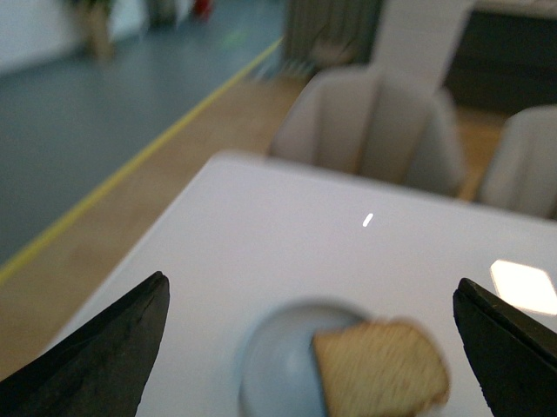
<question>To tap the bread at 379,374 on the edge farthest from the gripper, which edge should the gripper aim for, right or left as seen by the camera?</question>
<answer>Right.</answer>
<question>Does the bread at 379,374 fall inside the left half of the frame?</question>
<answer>No.</answer>
